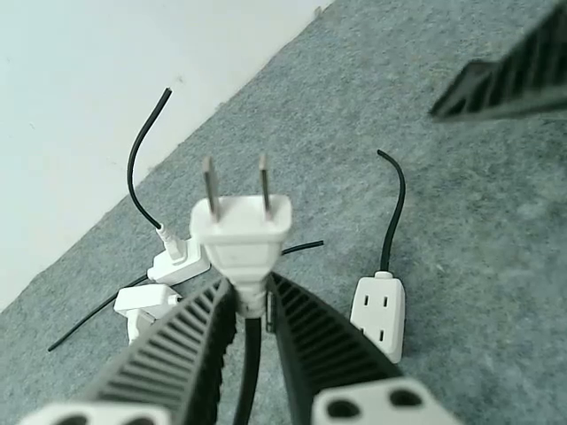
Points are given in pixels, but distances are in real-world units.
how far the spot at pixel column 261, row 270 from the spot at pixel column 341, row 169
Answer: 26.6 centimeters.
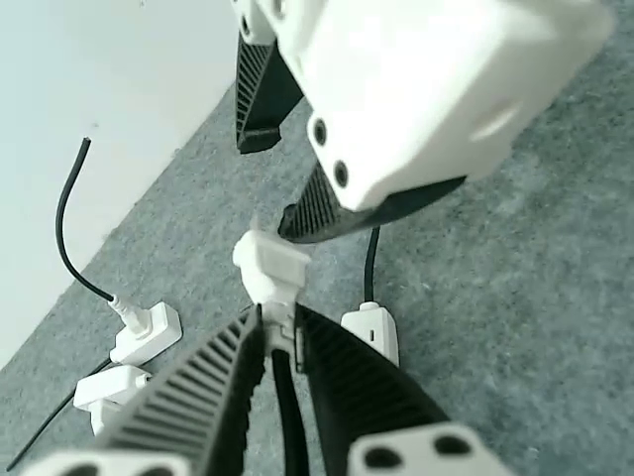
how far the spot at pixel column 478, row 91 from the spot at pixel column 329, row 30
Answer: 2.9 centimeters.
